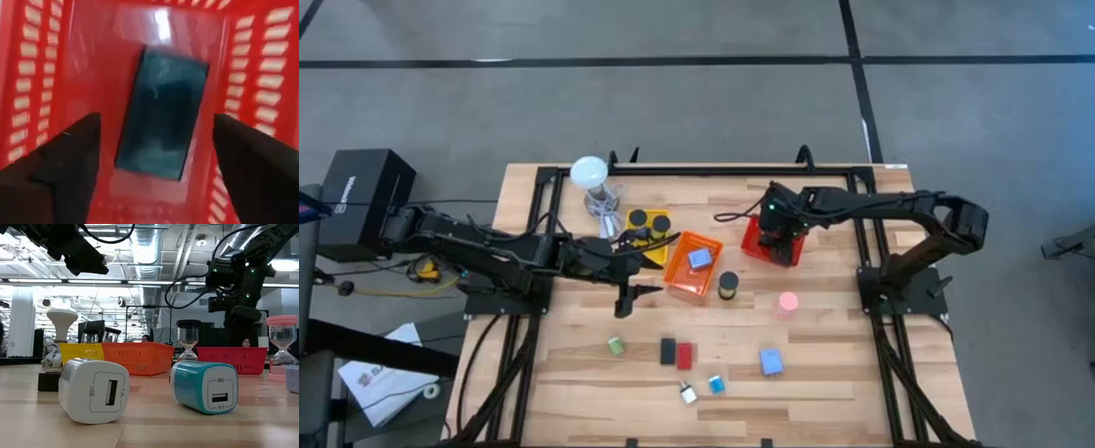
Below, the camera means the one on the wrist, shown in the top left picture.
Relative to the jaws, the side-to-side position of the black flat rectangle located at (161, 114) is 0.5 cm right.
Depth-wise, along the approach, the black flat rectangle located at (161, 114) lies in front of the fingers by 3.3 cm.
